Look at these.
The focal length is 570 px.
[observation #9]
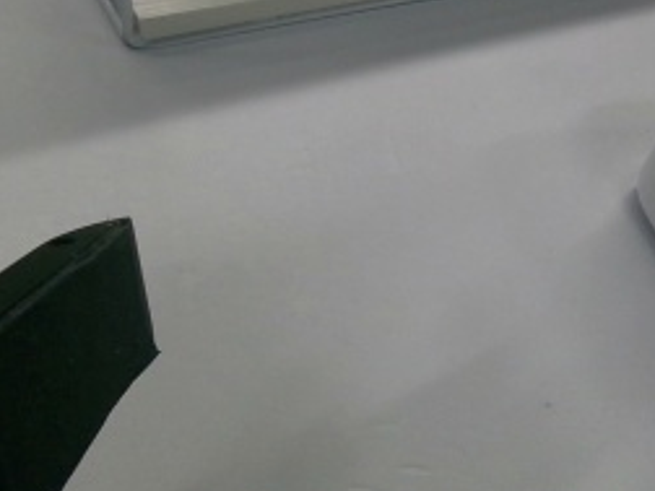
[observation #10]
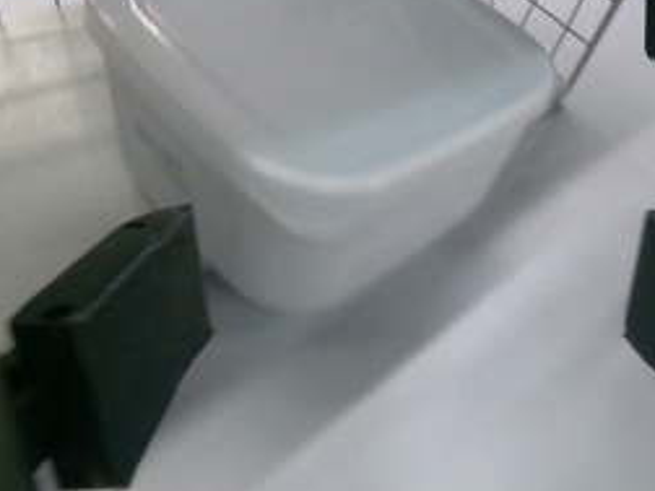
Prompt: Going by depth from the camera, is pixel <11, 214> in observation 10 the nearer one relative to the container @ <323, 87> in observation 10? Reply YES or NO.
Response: NO

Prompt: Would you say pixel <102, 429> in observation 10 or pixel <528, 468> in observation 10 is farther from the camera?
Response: pixel <528, 468> in observation 10

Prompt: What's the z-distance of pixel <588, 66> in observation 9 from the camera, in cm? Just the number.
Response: 26.4

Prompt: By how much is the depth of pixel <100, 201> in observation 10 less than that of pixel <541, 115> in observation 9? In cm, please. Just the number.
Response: 3.8

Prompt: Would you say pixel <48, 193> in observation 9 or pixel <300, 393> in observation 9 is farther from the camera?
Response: pixel <48, 193> in observation 9

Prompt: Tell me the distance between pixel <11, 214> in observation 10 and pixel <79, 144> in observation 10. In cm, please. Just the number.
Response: 3.8

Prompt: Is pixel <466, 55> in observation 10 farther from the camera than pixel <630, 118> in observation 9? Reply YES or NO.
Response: NO

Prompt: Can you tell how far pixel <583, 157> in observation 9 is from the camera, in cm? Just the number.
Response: 22.0

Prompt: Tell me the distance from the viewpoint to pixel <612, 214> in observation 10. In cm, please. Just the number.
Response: 26.6

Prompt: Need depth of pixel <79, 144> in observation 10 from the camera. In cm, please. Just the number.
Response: 21.3

